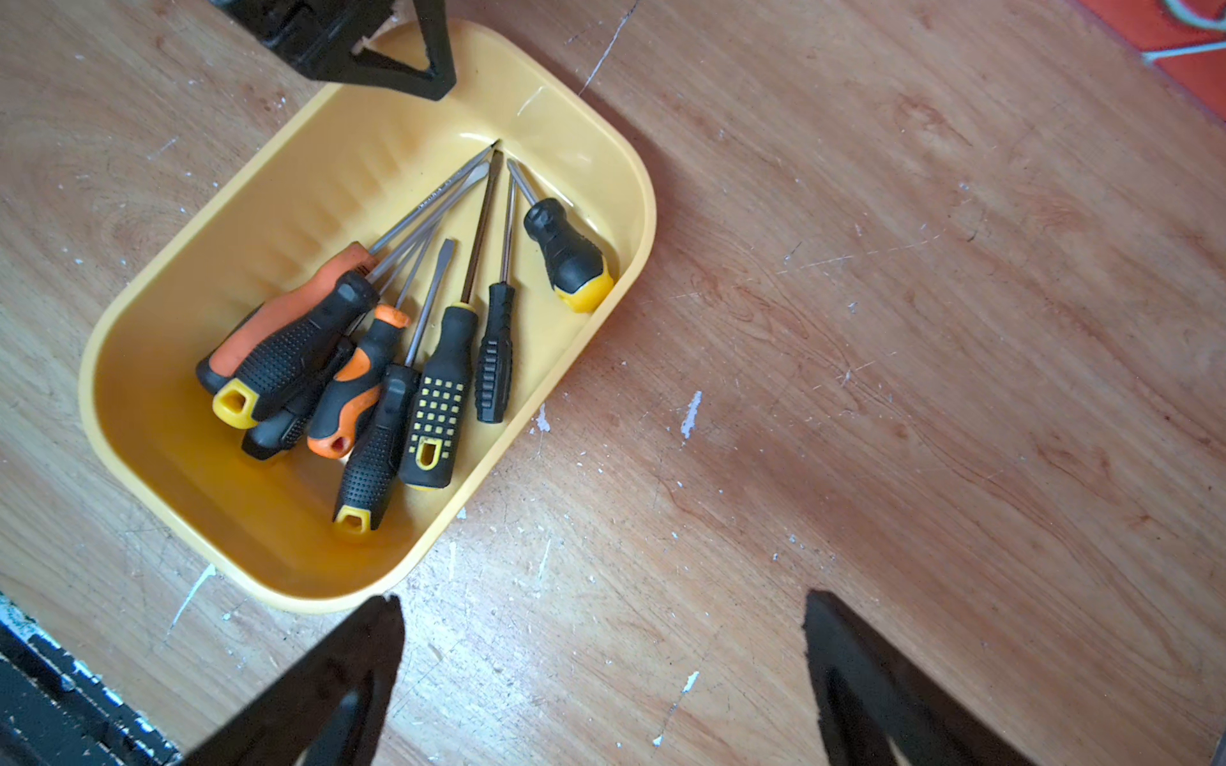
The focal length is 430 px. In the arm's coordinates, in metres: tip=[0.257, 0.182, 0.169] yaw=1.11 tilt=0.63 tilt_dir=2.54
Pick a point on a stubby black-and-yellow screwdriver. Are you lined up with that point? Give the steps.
Stubby black-and-yellow screwdriver: at (569, 258)
Going straight down, the gripper lands at: (576, 516)
Offset right in the picture ≈ -0.007 m
Offset up in the picture ≈ 0.134 m
Picture right, in the arm's axes = (cos(yaw), sin(yaw)) = (cos(1.11), sin(1.11)) = (0.445, 0.896)
Picture up, in the arm's axes = (-sin(yaw), cos(yaw)) = (-0.896, 0.445)
Move = offset right × picture right + offset up × picture up = -0.007 × (0.445, 0.896) + 0.134 × (-0.896, 0.445) = (-0.123, 0.053) m
Goal = tip + move = (0.257, 0.182) + (-0.123, 0.053) = (0.134, 0.235) m
Distance to move = √((-0.123)² + 0.053²) = 0.134 m
Lined up (within 0.02 m)? 0.134 ≥ 0.02, so no
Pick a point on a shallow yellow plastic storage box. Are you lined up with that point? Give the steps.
Shallow yellow plastic storage box: at (284, 179)
Going straight down, the gripper lands at: (576, 516)
Offset right in the picture ≈ -0.149 m
Offset up in the picture ≈ 0.157 m
Picture right, in the arm's axes = (cos(yaw), sin(yaw)) = (cos(1.11), sin(1.11)) = (0.445, 0.896)
Picture up, in the arm's axes = (-sin(yaw), cos(yaw)) = (-0.896, 0.445)
Move = offset right × picture right + offset up × picture up = -0.149 × (0.445, 0.896) + 0.157 × (-0.896, 0.445) = (-0.207, -0.064) m
Goal = tip + move = (0.257, 0.182) + (-0.207, -0.064) = (0.050, 0.118) m
Distance to move = √((-0.207)² + (-0.064)²) = 0.217 m
Lined up (within 0.02 m)? 0.217 ≥ 0.02, so no
